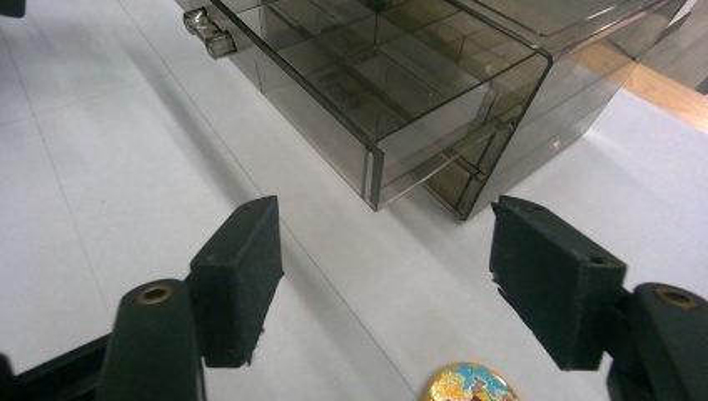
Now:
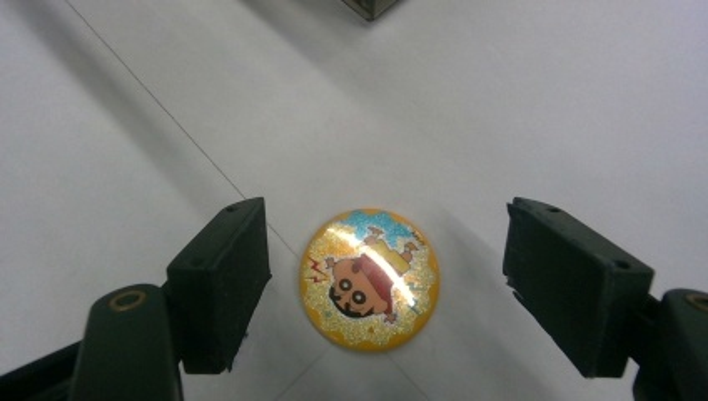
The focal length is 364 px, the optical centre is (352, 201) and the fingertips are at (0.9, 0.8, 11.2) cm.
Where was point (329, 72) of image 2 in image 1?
[434, 252]
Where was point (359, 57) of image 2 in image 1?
[455, 244]
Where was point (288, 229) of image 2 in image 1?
[408, 371]
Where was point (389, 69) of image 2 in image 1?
[477, 256]
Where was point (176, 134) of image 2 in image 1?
[323, 284]
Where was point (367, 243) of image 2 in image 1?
[474, 391]
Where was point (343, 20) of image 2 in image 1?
[442, 217]
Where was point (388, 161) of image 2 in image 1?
[480, 326]
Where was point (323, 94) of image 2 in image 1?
[430, 268]
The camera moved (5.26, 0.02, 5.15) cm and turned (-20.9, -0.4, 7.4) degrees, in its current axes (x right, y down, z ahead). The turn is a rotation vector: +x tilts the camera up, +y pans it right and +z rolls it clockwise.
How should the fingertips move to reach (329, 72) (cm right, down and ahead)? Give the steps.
In image 1: (434, 252)
Lens distortion: small
Without the rotation = (434, 252) rotated by (20.9, 0.4, -7.4) degrees = (436, 106)
Disparity in x = 436 - 329 = 107 px
Pixels from centre = 436 - 352 = 84 px
Depth = (focal length × move right - pixels from centre × move ahead) / disparity = (364 × 5.26 - 84 × 5.15) / 107 = (1914.64 - 432.6) / 107 = 1482.04 / 107 = 13.9 cm
Right of the camera = (x - centre x) × depth / focal length = (329 - 352) × 13.9 / 364 = -0.9 cm
Down from the camera = (y - centre y) × depth / focal length = (72 - 201) × 13.9 / 364 = -4.9 cm
From the fingertips = (right, down, depth) - fingertips = (-0.9, -4.9, 13.9) - (0.9, 0.8, 11.2) = (-1.8, -5.7, 2.7) cm
Would closing now pinch that exact spot? no
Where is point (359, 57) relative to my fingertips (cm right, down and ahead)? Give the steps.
In image 1: (455, 244)
Lens distortion: small
Without the rotation = (455, 244) rotated by (20.9, 0.4, -7.4) degrees = (457, 95)
Disparity in x = 457 - 359 = 98 px
Pixels from centre = 457 - 352 = 105 px
Depth = (focal length × move right - pixels from centre × move ahead) / disparity = (364 × 5.26 - 105 × 5.15) / 98 = (1914.64 - 540.75) / 98 = 1373.89 / 98 = 14.0 cm
Right of the camera = (x - centre x) × depth / focal length = (359 - 352) × 14.0 / 364 = 0.3 cm
Down from the camera = (y - centre y) × depth / focal length = (57 - 201) × 14.0 / 364 = -5.5 cm
From the fingertips = (right, down, depth) - fingertips = (0.3, -5.5, 14.0) - (0.9, 0.8, 11.2) = (-0.6, -6.3, 2.8) cm
Would closing now pinch that exact spot? no
